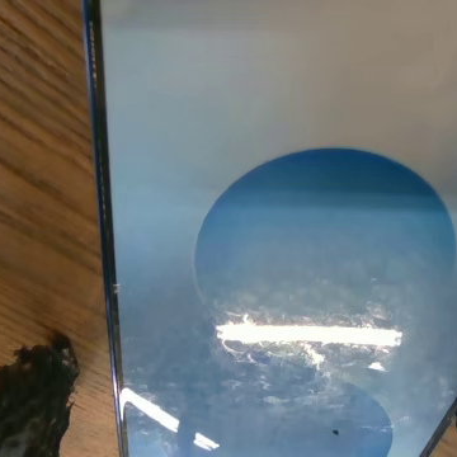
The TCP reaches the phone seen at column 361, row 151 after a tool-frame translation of 1.6 centimeters to the right, 5.4 centimeters up and 0.5 centimeters back.
